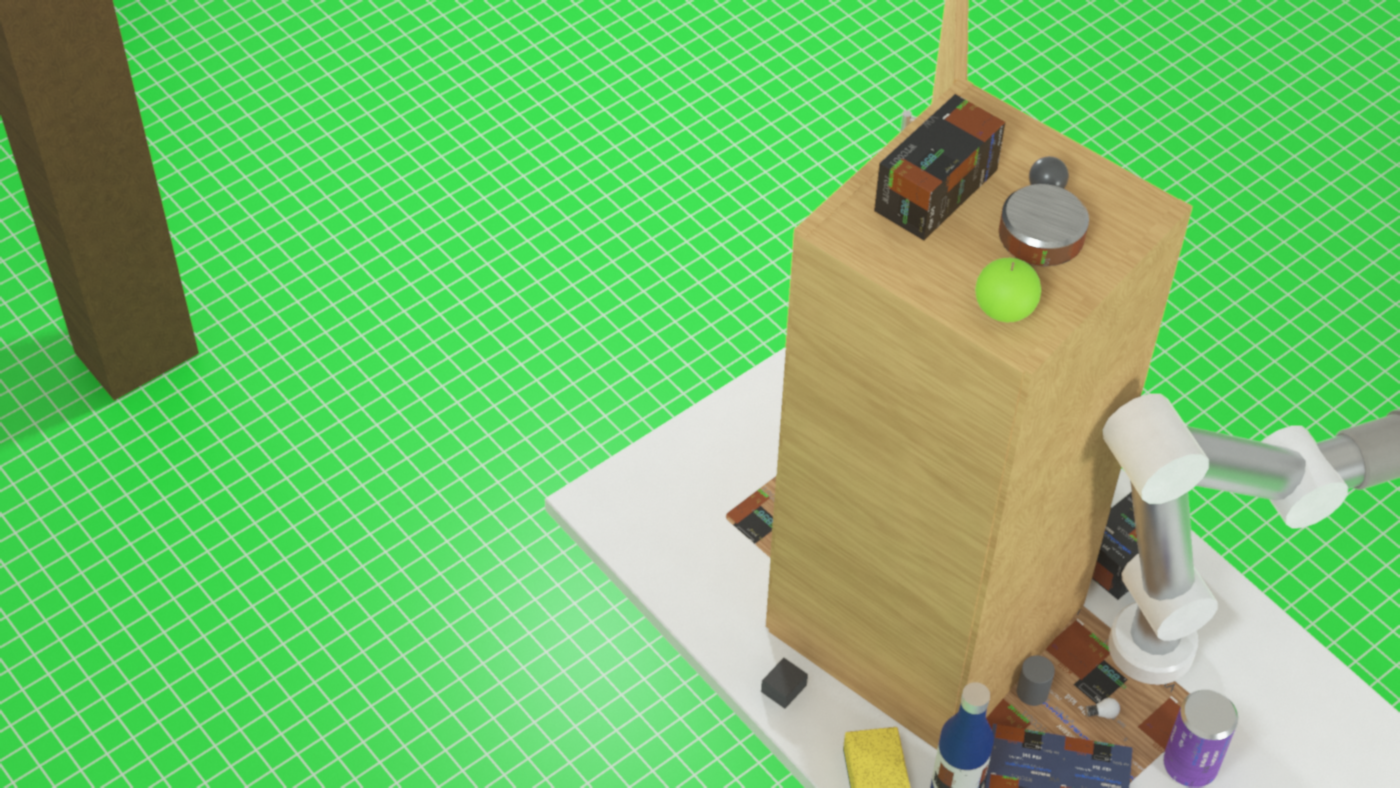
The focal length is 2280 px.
nearest to cam (the box @ (939,166)|the spot at (1277,48)) ... box @ (939,166)
the bottle @ (965,743) distance to camera (centimetres) ... 255
front-most of the spot at (847,680), the spot at (1042,434) ... spot at (1042,434)
less depth (the can @ (1043,225) vs the spot at (1106,551)) ... can @ (1043,225)
estimated 3D distance, the can @ (1043,225) to the bottle @ (965,743) (centimetres) ... 64
the spot at (847,680) distance from the box @ (939,166) (centimetres) ... 79
camera distance the spot at (1067,786) minus the spot at (1052,309) (centimetres) ... 48
